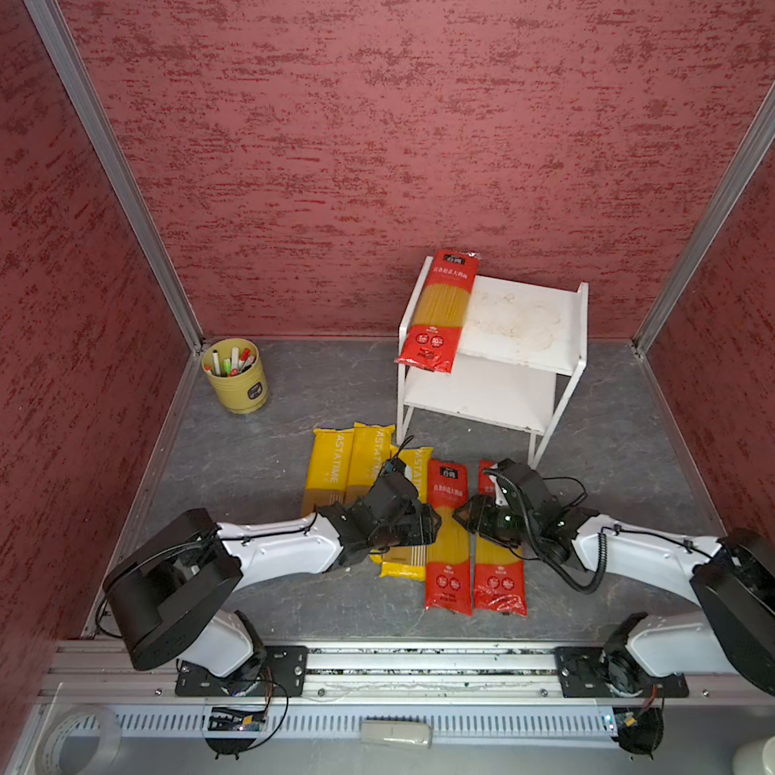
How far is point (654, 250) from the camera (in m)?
1.06
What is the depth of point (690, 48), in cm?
76.0
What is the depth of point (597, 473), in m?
0.99
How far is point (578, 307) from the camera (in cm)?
80.4
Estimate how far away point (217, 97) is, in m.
0.81
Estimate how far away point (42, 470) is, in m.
0.73
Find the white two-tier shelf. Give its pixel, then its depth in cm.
(522, 355), 75.8 cm
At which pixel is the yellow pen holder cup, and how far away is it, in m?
(233, 366), 1.030 m
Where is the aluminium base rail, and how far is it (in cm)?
(308, 673), 76.3 cm
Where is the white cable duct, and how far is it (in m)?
(339, 726), 0.716 m
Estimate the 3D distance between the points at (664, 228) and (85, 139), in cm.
116.0
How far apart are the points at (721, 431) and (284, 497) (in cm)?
91.7
